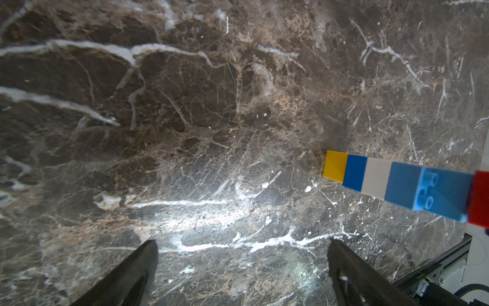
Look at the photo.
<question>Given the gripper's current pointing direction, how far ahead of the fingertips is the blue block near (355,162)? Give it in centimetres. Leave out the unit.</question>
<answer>8.5</answer>
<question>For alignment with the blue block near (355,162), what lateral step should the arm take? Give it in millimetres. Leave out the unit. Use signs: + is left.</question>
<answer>-112</answer>
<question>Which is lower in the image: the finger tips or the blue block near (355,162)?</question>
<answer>the finger tips</answer>
